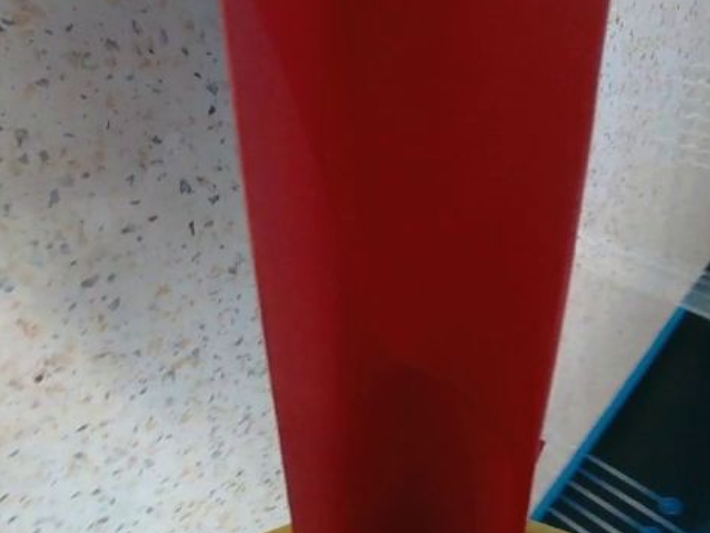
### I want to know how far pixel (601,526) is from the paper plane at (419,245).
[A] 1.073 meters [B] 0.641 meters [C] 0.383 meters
B

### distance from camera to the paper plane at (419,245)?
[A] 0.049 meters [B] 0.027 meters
A

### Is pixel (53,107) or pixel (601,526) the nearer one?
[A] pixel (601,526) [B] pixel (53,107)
B

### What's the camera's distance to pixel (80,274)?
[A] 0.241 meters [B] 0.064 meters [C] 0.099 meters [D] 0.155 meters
D

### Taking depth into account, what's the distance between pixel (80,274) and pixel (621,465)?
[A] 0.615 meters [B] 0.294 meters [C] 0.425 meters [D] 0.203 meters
A

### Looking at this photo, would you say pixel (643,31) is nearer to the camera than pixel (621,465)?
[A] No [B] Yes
B

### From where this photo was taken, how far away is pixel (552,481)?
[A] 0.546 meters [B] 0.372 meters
A

